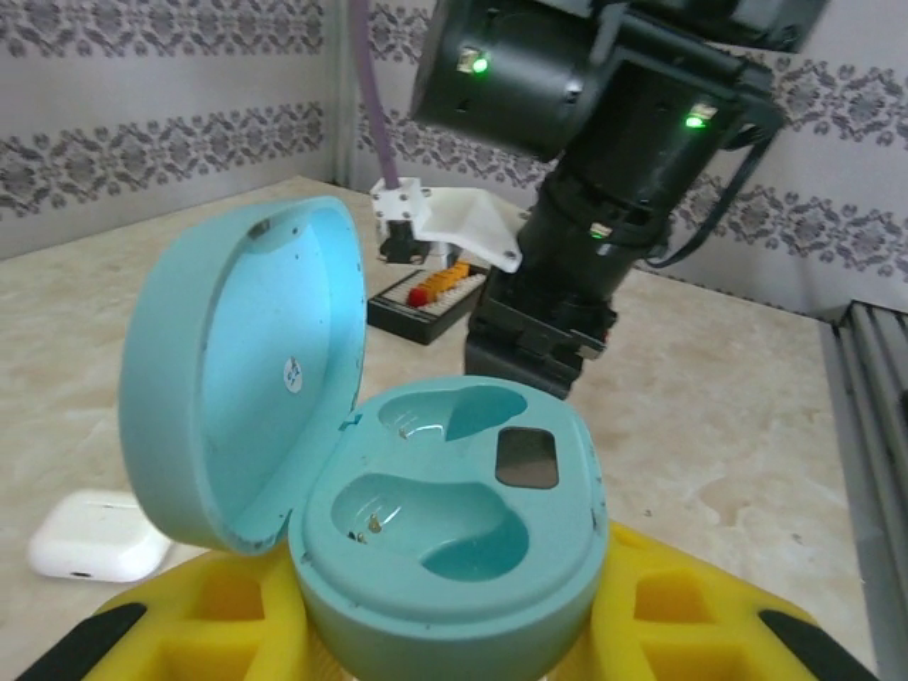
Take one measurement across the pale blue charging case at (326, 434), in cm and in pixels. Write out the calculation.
Real size ≈ 6.1 cm
Endpoints: (149, 276), (568, 649)
Size in the image = √((568 − 149)² + (649 − 276)²) = 561 px
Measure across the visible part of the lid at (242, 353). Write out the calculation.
Real size ≈ 3.9 cm
Endpoints: (222, 547), (258, 206)
Size in the image = √((258 − 222)² + (547 − 206)²) = 343 px
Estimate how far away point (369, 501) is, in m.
0.07
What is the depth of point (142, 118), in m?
0.59
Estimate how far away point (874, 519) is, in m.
0.36
